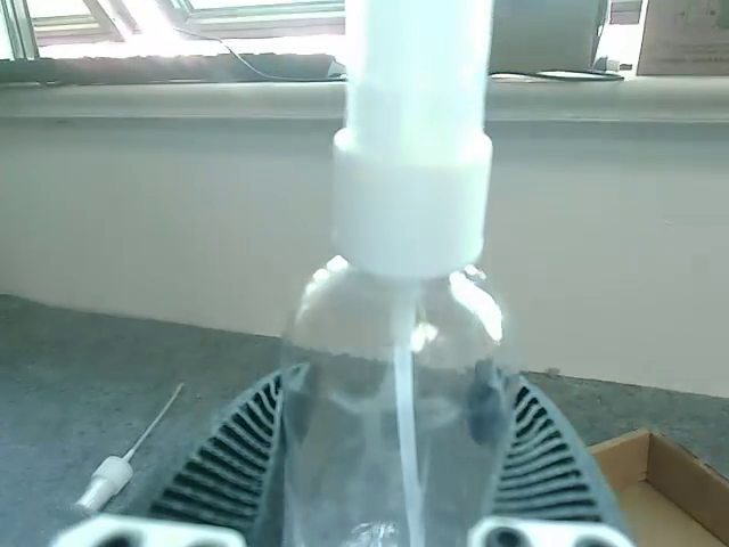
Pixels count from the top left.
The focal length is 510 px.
From the look of it, point column 486, row 116 is 0.407m from the camera.
The real-world distance between point column 486, row 116 and point column 647, row 29 is approximately 0.128m.
Of point column 646, row 266 and point column 344, row 313, the more distant from the viewpoint is point column 646, row 266.
Looking through the camera, point column 185, row 252 is about 0.579m away.
Looking through the camera, point column 52, row 62 is about 0.529m away.
The distance from the camera to point column 565, row 266 comes out to 0.450m.
